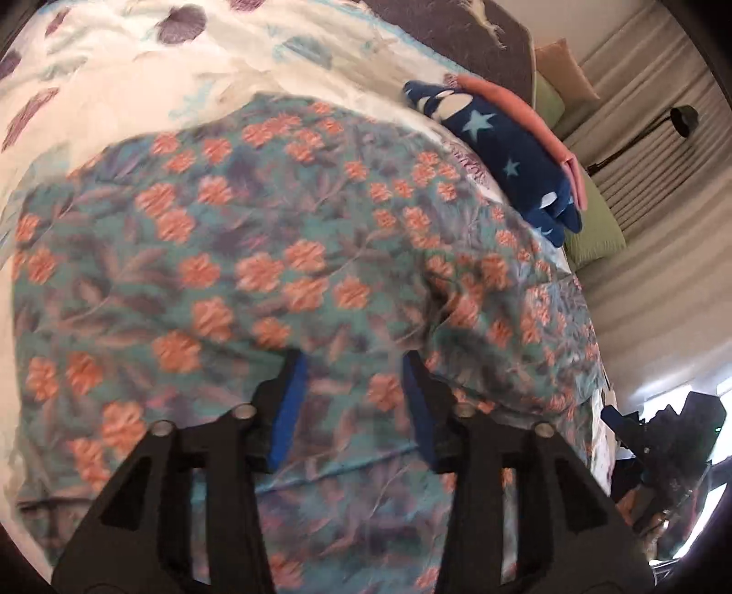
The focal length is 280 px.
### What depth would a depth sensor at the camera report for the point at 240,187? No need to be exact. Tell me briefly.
Estimated at 13cm.

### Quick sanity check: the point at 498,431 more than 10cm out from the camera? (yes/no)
no

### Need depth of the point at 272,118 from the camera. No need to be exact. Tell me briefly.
16cm.

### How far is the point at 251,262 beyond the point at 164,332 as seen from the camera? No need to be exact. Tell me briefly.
Roughly 3cm.

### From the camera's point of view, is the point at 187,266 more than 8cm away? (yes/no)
yes

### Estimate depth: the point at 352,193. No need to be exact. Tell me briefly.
17cm.

